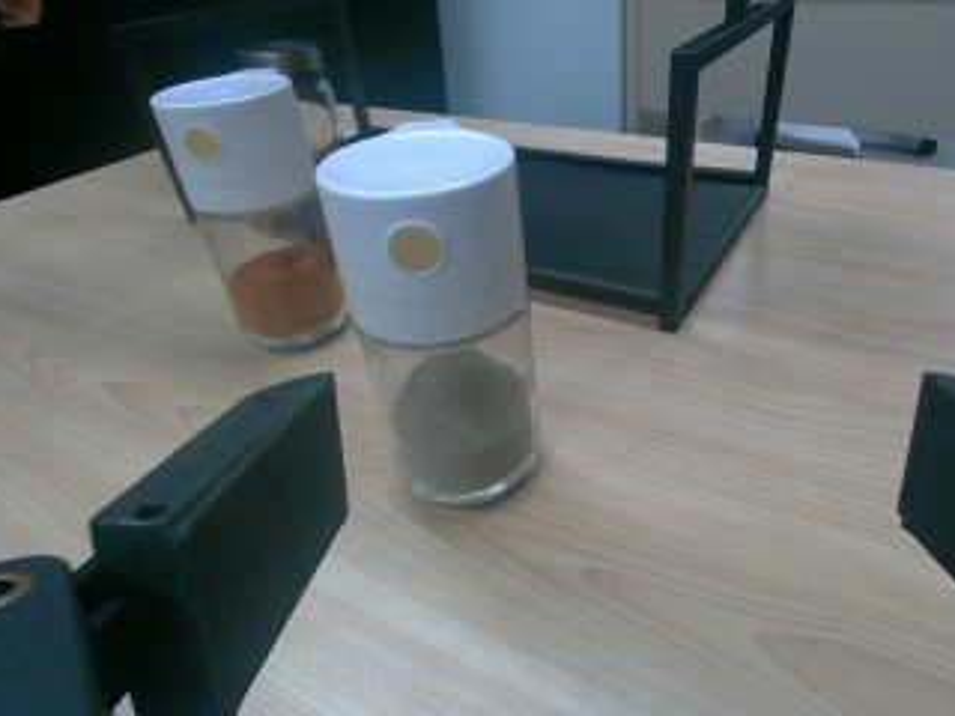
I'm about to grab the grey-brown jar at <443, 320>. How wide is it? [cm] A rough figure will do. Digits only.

6

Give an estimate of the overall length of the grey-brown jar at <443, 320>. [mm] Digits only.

142

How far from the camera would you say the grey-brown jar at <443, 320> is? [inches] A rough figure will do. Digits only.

8

